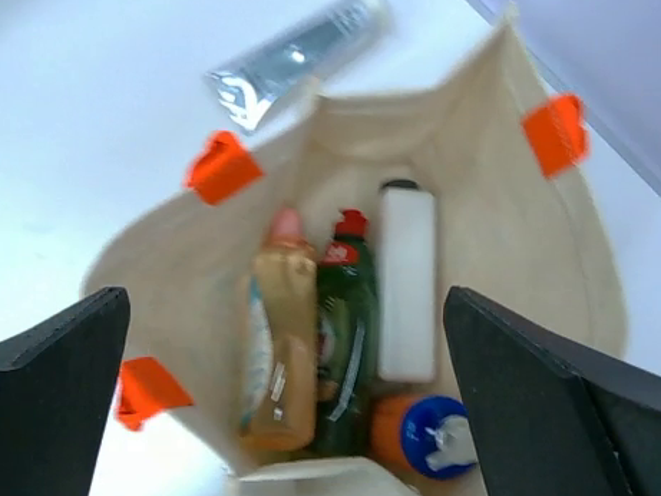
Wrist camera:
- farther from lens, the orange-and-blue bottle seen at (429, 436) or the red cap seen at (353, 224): the red cap
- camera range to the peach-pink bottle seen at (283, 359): 42 cm
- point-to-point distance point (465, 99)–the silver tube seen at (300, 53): 25 cm
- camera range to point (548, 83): 65 cm
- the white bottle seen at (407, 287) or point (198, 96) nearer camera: the white bottle seen at (407, 287)
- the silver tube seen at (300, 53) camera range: 56 cm
